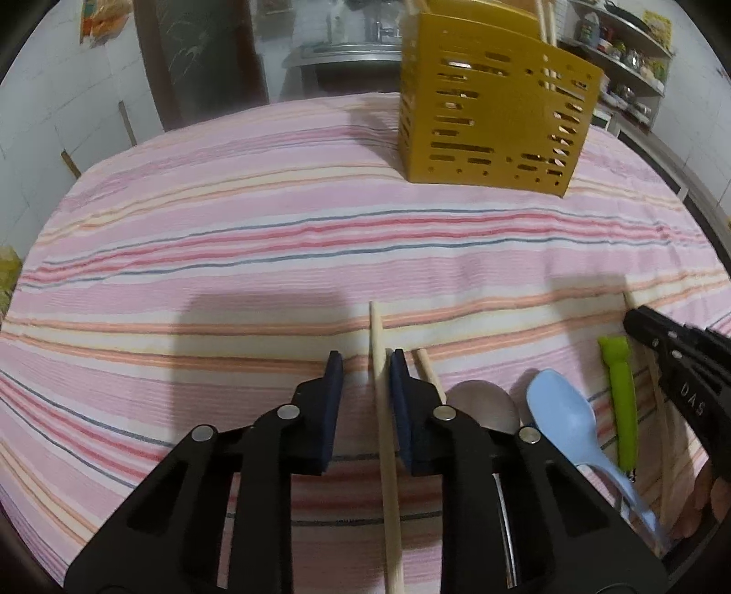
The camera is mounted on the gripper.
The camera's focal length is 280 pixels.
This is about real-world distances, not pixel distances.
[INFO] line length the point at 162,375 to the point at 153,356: 0.6 inches.
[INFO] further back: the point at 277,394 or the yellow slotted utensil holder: The yellow slotted utensil holder.
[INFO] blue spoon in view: True.
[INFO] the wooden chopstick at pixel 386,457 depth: 3.7 inches.
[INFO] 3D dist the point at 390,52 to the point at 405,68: 31.8 inches.
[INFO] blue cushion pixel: Not in the image.
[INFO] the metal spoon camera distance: 4.3 inches.
